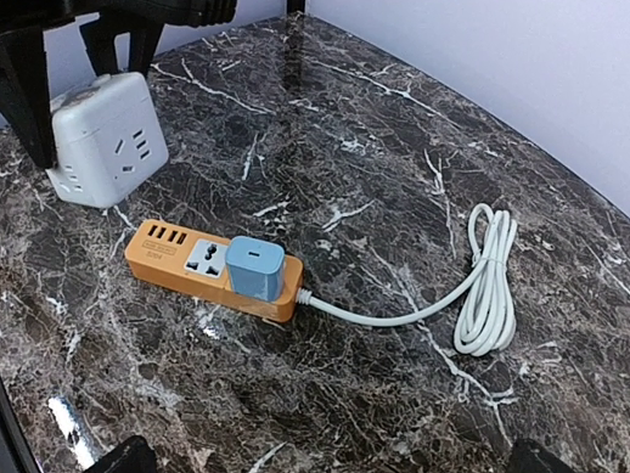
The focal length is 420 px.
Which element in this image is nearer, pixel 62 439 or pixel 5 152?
pixel 62 439

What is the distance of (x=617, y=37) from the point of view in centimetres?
40.1

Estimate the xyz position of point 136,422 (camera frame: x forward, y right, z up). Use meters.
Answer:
(0.285, -0.141, -0.144)

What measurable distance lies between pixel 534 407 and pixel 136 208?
438 millimetres

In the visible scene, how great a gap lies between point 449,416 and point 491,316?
8.9cm

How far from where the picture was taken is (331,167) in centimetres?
47.8

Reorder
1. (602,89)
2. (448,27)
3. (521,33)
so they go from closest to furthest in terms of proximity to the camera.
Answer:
(602,89), (521,33), (448,27)

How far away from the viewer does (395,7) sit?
0.656 metres

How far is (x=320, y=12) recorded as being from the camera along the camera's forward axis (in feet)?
2.611

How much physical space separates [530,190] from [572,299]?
0.161 meters

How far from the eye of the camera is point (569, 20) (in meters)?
0.442

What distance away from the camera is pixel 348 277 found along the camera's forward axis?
384 mm

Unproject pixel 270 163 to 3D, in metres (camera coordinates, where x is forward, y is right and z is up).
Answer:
(0.475, -0.051, 0.084)

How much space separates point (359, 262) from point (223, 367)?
0.528 ft

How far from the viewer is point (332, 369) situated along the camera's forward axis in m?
0.326

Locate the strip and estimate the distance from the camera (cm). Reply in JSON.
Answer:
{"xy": [179, 255], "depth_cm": 34.9}

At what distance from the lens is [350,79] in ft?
2.004

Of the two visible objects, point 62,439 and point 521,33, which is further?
point 521,33
